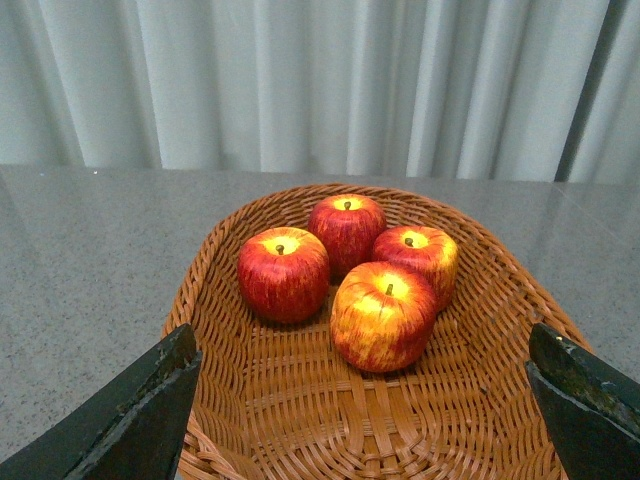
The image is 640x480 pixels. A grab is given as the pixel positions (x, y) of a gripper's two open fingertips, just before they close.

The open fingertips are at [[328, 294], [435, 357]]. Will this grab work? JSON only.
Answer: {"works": true}

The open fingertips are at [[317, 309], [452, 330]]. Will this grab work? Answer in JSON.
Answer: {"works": true}

